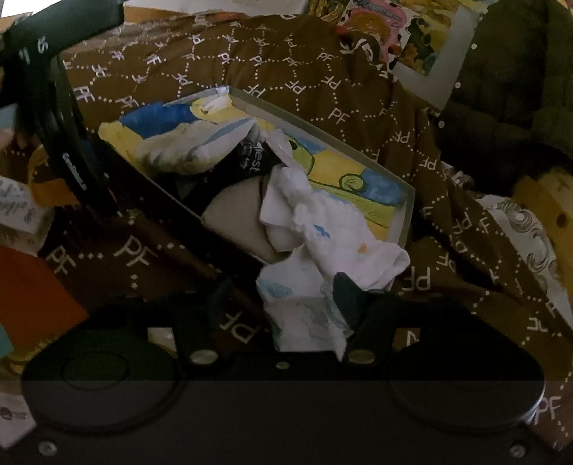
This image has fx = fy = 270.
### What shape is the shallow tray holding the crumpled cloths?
Rectangular

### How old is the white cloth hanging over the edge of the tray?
I can't tell how old the white cloth is from a photo.

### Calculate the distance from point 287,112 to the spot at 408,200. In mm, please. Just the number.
214

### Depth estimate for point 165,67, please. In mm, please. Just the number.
347

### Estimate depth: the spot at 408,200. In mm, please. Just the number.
327

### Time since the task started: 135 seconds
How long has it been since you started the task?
It has been 135 seconds since I started the task.

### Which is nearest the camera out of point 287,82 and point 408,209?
point 408,209

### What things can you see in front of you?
I can see a shallow tray with a blue and yellow inside, crumpled white, beige and black cloths, a dark brown patterned fabric beneath it, and black gripper parts.

